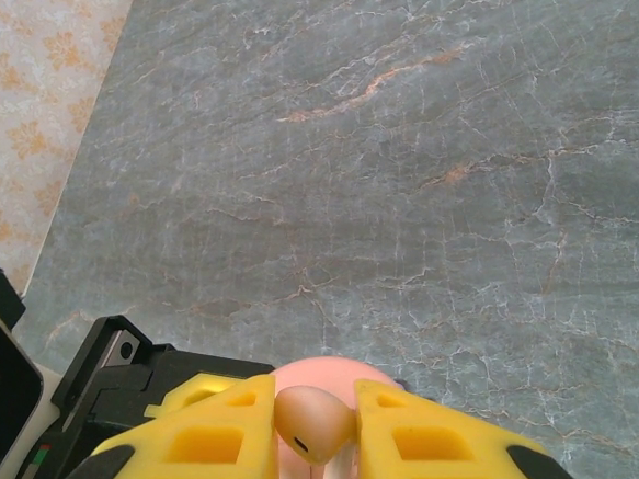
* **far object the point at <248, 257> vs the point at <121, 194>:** the point at <121, 194>
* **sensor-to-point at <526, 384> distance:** 259 mm
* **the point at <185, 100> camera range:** 501 mm
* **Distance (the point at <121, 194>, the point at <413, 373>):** 416 mm
